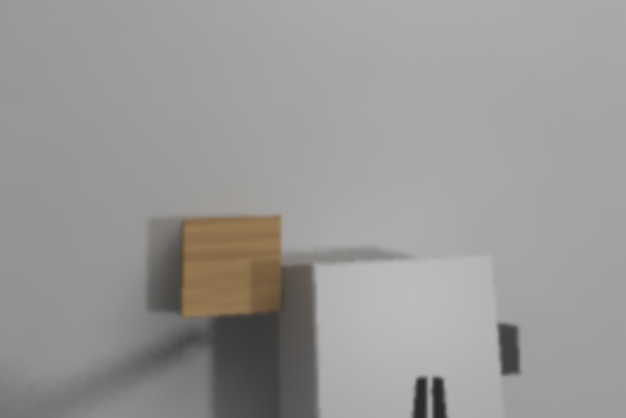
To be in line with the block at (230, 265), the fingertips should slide 61 mm to the left.
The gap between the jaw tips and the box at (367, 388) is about 48 mm.
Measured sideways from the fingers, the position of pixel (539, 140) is 44 mm to the right.
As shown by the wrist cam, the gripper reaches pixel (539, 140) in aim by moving up.
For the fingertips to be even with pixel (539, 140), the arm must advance 153 mm.
